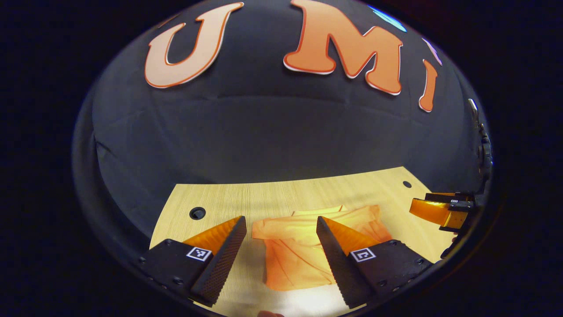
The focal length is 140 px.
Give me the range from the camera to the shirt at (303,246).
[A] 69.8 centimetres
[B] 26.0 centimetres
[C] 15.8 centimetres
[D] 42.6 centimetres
[B]
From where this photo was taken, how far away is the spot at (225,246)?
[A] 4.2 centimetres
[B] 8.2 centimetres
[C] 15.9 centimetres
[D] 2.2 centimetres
[B]
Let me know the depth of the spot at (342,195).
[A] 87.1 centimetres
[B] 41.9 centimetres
[B]
